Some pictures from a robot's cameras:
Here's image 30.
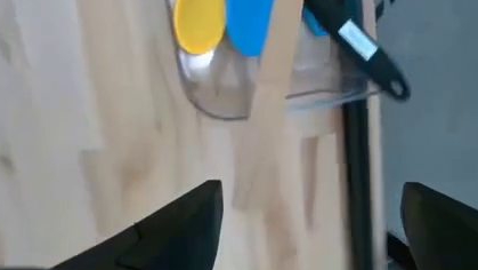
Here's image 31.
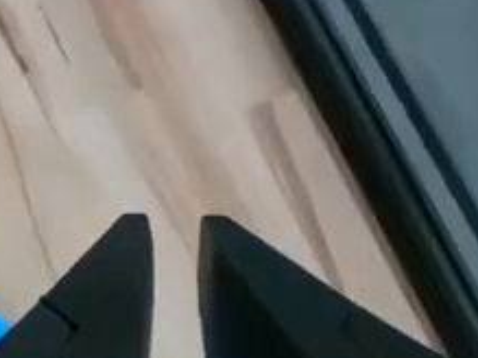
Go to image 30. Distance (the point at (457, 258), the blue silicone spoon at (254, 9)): 27.2 cm.
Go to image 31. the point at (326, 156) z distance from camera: 36.3 cm.
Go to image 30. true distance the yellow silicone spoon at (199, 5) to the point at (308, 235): 25.3 cm.
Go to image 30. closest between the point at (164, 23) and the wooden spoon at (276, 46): The wooden spoon at (276, 46).
